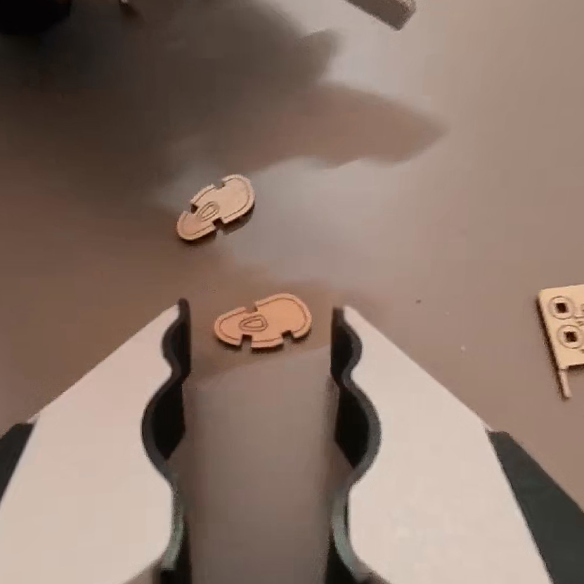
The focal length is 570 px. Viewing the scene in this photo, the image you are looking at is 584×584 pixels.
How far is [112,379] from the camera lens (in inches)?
3.96

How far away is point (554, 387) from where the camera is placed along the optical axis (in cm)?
16.2

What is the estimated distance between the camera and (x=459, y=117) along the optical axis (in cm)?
20.2

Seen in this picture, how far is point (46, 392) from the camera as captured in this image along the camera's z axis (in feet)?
0.536

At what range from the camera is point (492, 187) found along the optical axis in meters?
0.190

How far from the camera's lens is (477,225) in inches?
7.26
